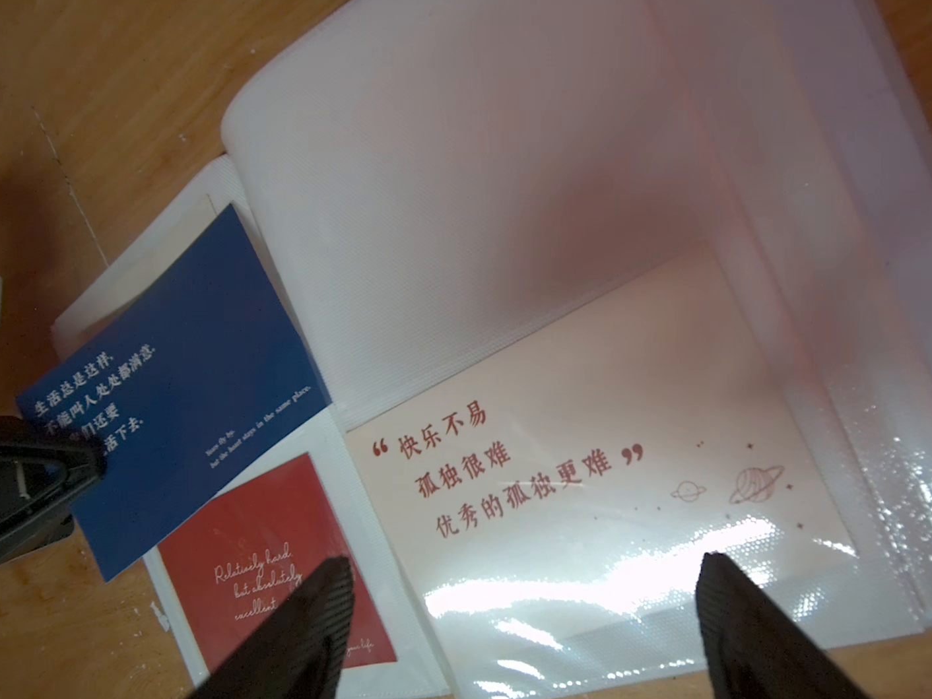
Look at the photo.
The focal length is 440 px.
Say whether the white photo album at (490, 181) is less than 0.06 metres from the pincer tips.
No.
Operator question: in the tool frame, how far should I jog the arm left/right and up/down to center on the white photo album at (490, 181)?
0.015 metres left / 0.062 metres up.
